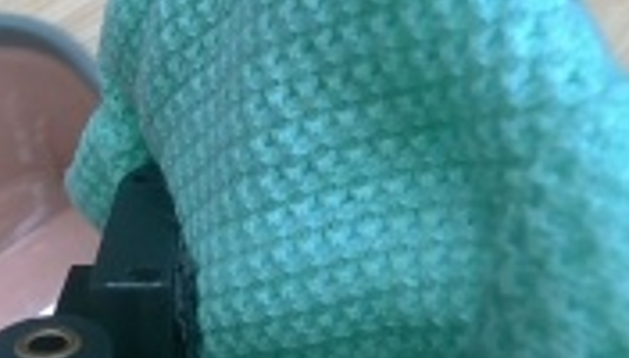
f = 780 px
The estimated depth of the surface at x=598, y=16 from the camera is 0.356 m.
From where the picture was taken, the surface at x=523, y=55 is about 0.068 m away.
The depth at the surface at x=398, y=349 is 0.077 m.
